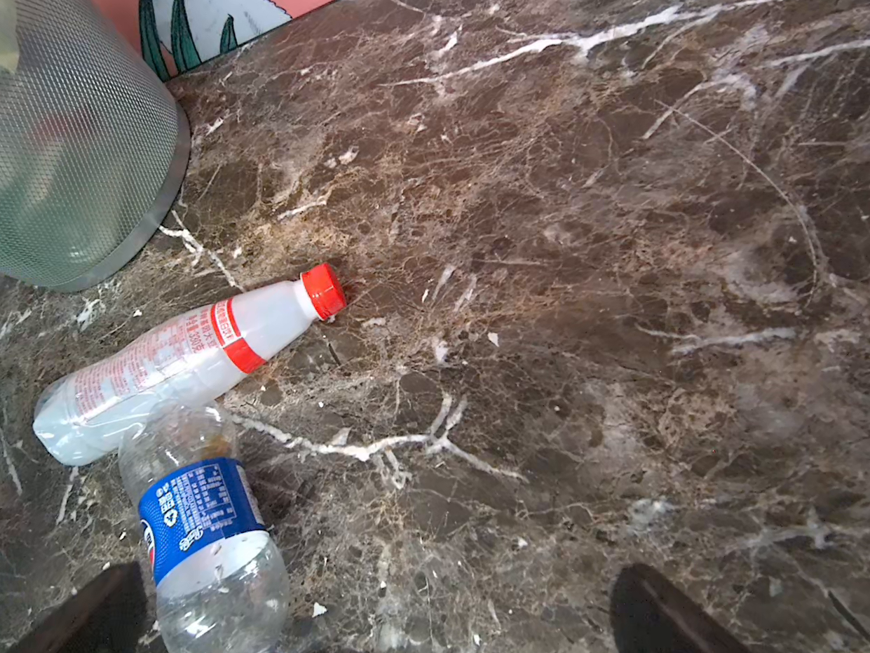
The off-center distance of the blue-capped bottle at pixel (223, 590) from the gripper centerline is 6.7 cm to the left.
The along-axis distance from the fingertips to the blue-capped bottle at pixel (223, 590) works out to 7.9 cm.
